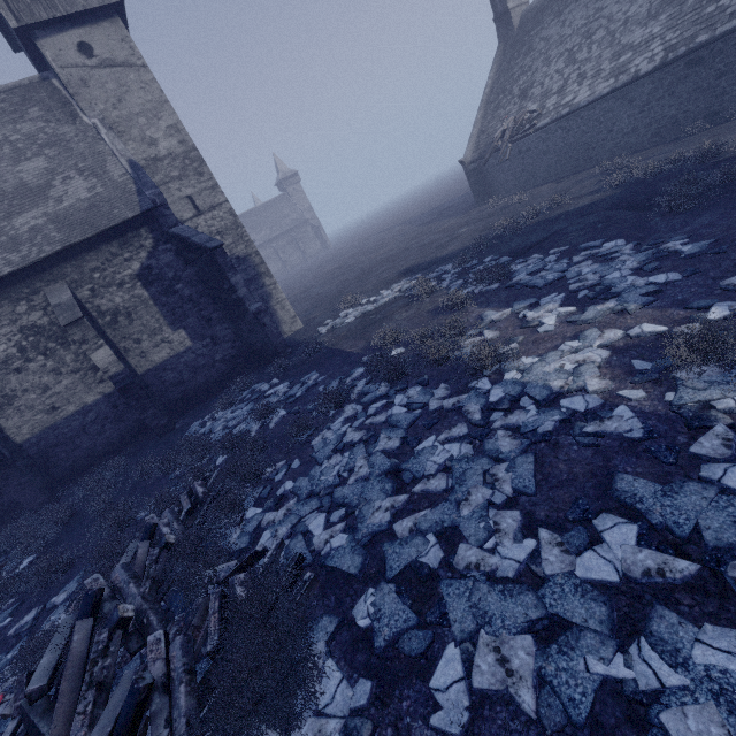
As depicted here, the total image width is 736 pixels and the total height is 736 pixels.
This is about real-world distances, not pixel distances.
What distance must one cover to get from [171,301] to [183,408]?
4193 mm

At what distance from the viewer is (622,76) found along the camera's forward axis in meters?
16.0

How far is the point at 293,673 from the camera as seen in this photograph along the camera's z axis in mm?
3525

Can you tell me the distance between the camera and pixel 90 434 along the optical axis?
13.4m

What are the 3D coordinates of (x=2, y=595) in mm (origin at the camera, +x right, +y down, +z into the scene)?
(-7689, 4783, 7750)

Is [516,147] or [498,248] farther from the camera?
[516,147]

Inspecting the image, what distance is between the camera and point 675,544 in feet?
10.2

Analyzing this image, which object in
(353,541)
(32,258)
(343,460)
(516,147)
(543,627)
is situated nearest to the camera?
(543,627)

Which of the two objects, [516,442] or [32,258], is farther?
[32,258]

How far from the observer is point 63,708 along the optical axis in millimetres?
4148

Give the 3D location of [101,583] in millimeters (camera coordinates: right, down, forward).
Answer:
(-4191, 3394, 5793)

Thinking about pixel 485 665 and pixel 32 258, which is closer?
pixel 485 665

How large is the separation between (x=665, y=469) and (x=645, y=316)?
3.32 m

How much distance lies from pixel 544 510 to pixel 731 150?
13854 millimetres

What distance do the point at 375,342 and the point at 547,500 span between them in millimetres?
6930

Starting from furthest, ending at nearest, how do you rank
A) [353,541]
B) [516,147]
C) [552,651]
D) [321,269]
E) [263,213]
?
[263,213] > [321,269] > [516,147] > [353,541] > [552,651]

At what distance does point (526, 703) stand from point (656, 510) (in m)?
1.97

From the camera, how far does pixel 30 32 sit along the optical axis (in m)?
12.9

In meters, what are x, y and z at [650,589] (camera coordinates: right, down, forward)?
(2.24, 1.76, 2.92)

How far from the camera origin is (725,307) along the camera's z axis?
5.16 metres

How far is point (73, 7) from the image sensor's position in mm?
12938

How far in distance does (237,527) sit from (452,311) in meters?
7.55

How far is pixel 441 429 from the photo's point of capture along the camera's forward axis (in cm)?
598
